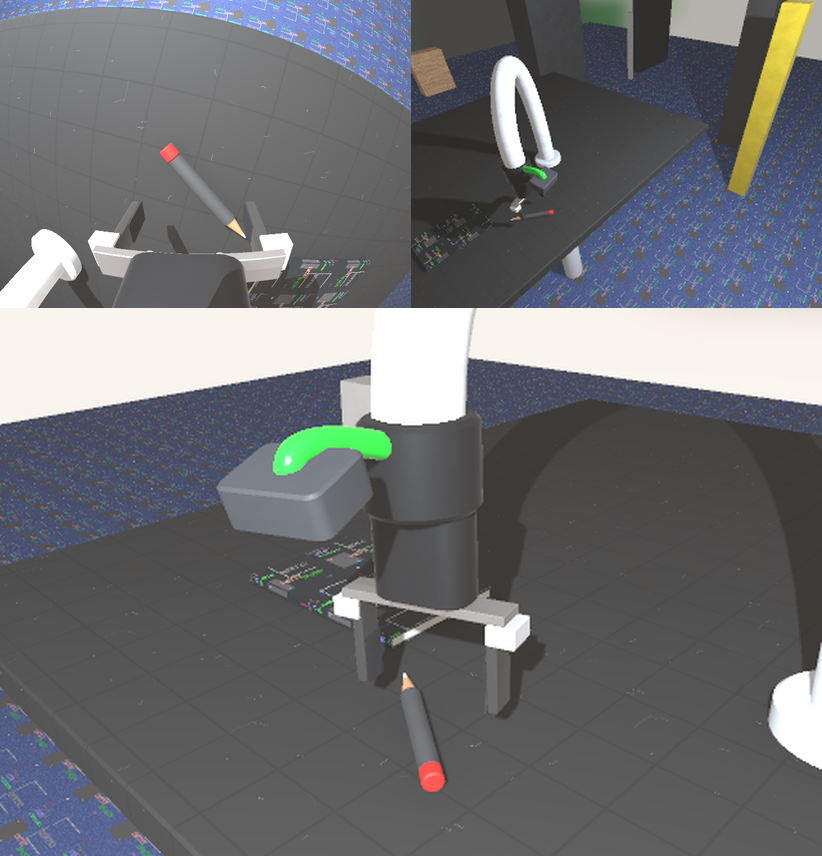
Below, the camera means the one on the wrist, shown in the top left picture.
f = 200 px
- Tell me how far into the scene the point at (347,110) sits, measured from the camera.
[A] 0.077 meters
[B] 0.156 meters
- B
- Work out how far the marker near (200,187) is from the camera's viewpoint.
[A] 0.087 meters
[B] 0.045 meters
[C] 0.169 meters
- C
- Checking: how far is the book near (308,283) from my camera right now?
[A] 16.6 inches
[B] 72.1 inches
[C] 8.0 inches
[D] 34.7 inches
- C
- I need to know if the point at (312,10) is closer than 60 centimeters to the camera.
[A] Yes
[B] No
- B
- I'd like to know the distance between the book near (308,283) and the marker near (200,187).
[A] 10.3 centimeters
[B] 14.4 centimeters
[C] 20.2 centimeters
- C
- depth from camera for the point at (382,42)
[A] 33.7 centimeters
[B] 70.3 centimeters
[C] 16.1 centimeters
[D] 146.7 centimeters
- B
